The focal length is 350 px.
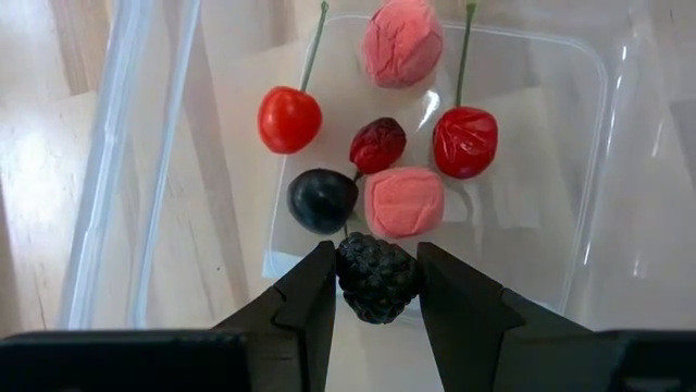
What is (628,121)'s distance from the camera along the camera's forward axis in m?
0.134

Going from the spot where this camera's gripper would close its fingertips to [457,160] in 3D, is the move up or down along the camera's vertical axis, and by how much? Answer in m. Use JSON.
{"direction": "up", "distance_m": 0.033}

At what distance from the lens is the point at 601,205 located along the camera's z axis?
0.439 feet

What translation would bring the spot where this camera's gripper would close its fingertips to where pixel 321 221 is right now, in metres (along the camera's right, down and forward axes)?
(-0.021, -0.011, 0.023)

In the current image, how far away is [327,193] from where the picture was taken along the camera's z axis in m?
0.130

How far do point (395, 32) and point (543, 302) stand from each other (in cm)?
11.6

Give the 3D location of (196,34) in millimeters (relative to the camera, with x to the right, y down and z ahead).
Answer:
(-71, -76, 161)

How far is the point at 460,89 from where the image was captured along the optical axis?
0.468 feet

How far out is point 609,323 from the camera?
13.2cm

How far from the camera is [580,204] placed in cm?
13.5

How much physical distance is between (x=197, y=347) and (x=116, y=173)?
163 mm

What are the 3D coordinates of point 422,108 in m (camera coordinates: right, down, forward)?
(0.030, -0.037, 0.145)

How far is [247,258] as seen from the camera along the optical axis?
15.3cm

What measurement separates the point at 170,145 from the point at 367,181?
96 millimetres

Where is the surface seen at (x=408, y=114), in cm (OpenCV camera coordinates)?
(2.4, -3.5, 14.5)

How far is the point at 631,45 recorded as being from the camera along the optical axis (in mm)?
134

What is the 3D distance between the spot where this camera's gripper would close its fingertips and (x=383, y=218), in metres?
0.020

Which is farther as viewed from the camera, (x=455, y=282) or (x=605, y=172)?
(x=605, y=172)

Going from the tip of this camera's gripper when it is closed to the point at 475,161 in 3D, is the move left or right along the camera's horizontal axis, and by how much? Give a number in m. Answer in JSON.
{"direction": "right", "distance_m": 0.034}

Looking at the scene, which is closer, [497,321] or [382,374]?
[497,321]

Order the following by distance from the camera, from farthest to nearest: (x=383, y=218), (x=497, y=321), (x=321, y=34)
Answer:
(x=321, y=34) → (x=383, y=218) → (x=497, y=321)

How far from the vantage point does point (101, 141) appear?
0.544 feet

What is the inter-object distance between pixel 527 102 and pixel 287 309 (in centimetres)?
12.5

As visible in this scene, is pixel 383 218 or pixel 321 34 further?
pixel 321 34

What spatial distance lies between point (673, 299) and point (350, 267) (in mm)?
125

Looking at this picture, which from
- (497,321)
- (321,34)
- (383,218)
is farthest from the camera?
(321,34)

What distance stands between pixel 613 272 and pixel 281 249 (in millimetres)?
131
